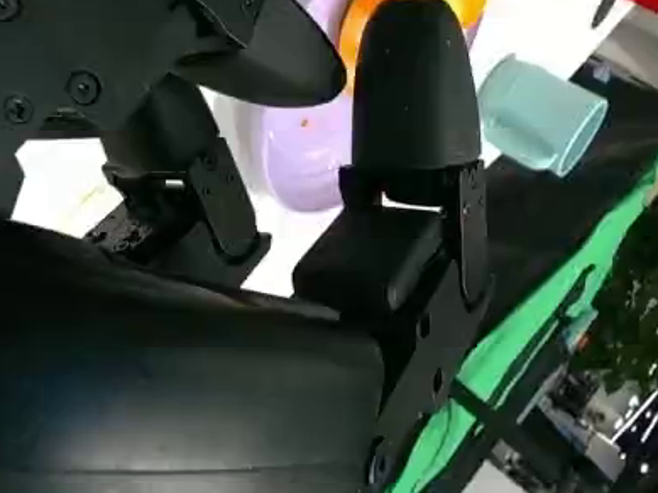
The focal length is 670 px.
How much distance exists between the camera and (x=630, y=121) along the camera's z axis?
3.705 feet

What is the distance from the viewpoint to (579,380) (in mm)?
4004

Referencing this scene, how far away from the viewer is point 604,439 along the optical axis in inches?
156.74

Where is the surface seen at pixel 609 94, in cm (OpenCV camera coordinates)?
(51.5, -27.9, 115.4)

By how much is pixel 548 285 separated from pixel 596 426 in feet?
11.355

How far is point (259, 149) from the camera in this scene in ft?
1.071

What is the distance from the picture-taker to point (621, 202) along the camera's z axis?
1.070 metres

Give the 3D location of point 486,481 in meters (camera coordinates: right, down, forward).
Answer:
(0.500, 0.742, 2.114)

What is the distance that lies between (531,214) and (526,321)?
6.47 inches

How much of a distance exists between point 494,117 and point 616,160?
0.627 m

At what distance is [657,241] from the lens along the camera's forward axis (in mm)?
3549

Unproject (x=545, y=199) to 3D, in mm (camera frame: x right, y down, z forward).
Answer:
(345, -75, 1027)

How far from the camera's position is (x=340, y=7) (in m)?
0.327

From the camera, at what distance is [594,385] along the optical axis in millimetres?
3962

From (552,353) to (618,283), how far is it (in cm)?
258.1

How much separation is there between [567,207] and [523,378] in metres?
0.448

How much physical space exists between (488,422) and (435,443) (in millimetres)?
74

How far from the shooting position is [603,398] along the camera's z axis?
3.963 metres
